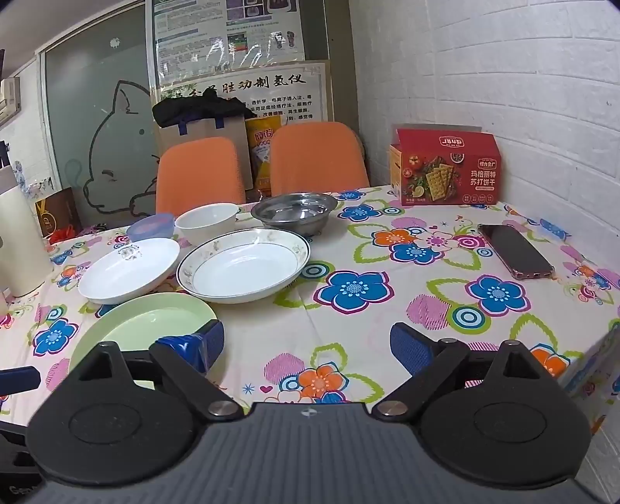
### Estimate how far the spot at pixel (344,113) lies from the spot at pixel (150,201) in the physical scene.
1.219 meters

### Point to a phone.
(515,251)

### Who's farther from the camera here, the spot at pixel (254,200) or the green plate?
The spot at pixel (254,200)

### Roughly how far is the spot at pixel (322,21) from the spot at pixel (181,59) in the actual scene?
0.758 meters

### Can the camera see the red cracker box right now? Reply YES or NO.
YES

